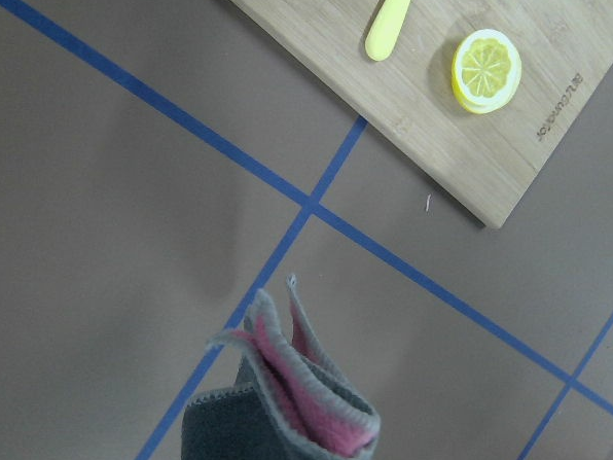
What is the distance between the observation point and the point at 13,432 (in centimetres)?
35.0

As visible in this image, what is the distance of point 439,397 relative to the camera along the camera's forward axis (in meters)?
0.485

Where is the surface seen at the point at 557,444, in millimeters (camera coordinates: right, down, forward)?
(299, 255, 566)

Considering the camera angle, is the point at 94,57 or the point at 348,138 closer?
the point at 94,57

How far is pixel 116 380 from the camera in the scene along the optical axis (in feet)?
1.207

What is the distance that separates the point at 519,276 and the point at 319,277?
22.0 centimetres

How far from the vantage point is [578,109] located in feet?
1.471

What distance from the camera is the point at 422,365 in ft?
1.538

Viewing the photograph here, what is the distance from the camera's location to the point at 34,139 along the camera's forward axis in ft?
1.031

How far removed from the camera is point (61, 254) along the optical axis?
13.19 inches

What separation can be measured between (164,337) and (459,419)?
1.057 ft

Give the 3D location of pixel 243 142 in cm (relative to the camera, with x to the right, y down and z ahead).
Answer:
(-4.8, -6.6, 36.2)

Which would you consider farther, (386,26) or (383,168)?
(383,168)

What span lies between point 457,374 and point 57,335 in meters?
0.370

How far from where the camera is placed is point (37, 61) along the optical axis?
0.305m

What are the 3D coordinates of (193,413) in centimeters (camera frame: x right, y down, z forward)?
(-4.9, 7.9, 20.6)

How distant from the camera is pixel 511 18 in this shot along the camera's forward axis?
1.317ft

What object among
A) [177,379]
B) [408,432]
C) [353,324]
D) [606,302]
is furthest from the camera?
[606,302]

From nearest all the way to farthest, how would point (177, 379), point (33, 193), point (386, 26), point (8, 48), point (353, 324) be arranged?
1. point (8, 48)
2. point (33, 193)
3. point (386, 26)
4. point (177, 379)
5. point (353, 324)

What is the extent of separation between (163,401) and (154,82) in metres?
0.247

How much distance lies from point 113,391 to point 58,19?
268mm

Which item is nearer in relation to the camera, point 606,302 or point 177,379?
point 177,379

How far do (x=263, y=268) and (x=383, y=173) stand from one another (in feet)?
0.423
